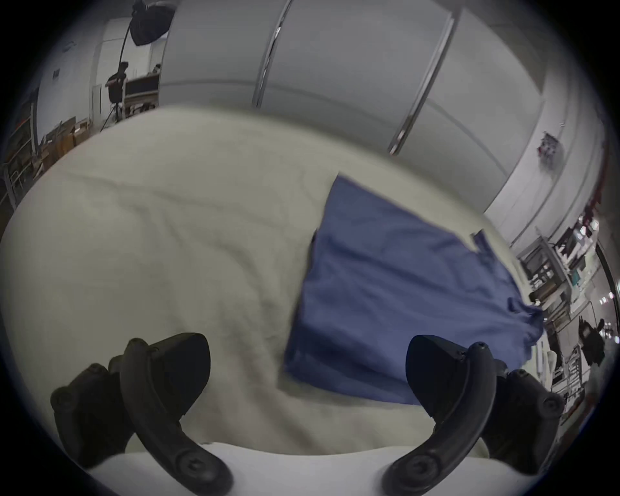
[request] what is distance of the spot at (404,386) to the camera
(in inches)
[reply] around 4.7 inches
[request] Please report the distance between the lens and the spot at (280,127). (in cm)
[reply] around 44.6 centimeters
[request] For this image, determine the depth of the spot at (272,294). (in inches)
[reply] around 5.9 inches
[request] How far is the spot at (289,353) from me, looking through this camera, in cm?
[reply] around 12.4 centimeters
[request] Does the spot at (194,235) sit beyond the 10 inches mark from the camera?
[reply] no
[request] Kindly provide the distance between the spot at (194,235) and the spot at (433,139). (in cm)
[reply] around 151.7 centimeters
